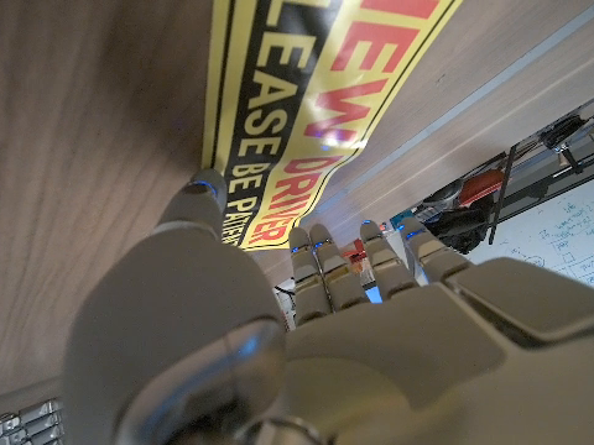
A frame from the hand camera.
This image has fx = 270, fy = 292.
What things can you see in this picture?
I can see a robot hand, a yellow sign with red and black lettering, a wood-grain surface, a whiteboard with writing on it, and some clutter in the background.
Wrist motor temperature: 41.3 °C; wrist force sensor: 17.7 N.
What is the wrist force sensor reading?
The wrist force sensor reads 17.7 N.
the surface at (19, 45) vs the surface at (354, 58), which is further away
I'd go with the surface at (354, 58).
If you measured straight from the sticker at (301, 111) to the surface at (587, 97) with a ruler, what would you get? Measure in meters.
Looks like 0.420 m.
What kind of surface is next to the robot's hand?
A brown wood-grain surface.
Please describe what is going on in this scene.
A robot hand with jointed metallic fingers is next to a shiny yellow sign that has red and black lettering. The sign lies against a brown wood-grain surface. In the background there is some clutter and a whiteboard with writing on it.
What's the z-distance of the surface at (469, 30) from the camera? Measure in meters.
0.135 m, roughly.
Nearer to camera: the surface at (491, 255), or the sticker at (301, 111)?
That's the sticker at (301, 111).
